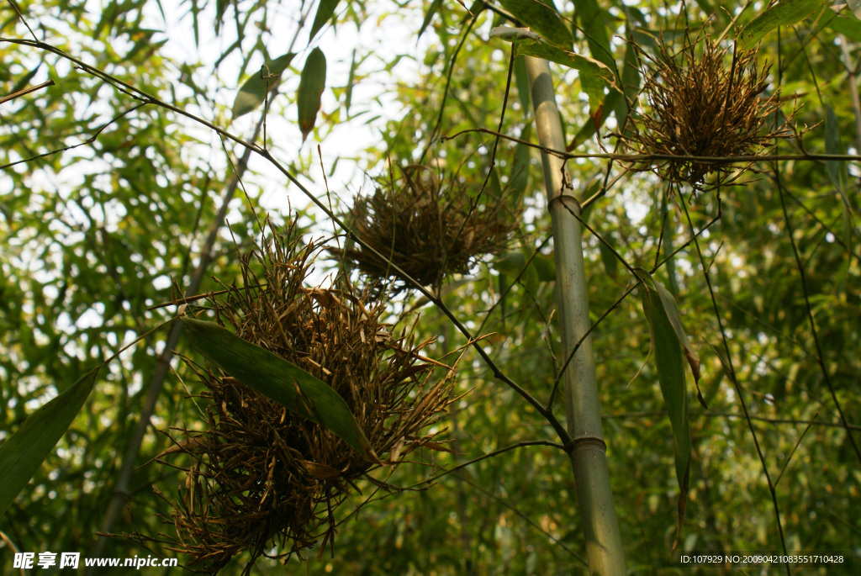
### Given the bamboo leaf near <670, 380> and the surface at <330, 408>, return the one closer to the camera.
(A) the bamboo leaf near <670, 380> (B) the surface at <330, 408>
(B)

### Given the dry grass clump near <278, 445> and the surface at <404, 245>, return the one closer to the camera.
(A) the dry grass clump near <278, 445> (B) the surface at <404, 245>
(A)

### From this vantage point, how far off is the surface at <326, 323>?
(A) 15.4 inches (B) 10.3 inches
(A)

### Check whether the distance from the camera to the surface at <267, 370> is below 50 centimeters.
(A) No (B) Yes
(B)

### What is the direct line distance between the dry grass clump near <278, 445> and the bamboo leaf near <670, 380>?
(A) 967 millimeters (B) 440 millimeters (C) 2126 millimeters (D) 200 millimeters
(D)

